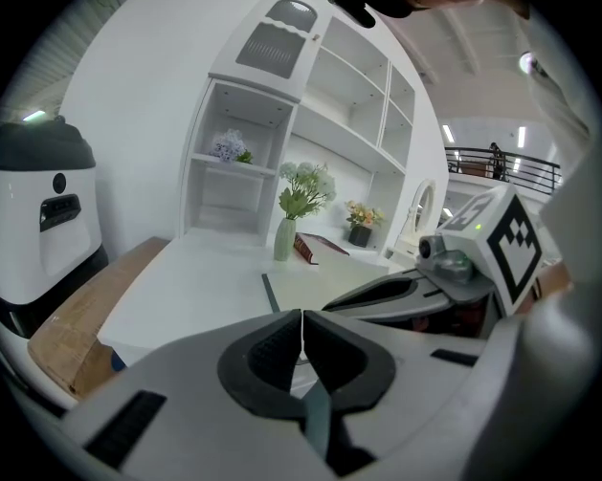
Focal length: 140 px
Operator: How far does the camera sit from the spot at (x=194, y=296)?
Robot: Roughly 20.8 centimeters.
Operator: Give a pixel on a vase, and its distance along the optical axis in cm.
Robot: (x=284, y=237), 39.8 centimeters
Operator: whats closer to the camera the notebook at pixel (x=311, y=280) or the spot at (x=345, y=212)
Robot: The notebook at pixel (x=311, y=280).
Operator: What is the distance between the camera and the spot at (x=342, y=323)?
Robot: Roughly 8.0 centimeters.
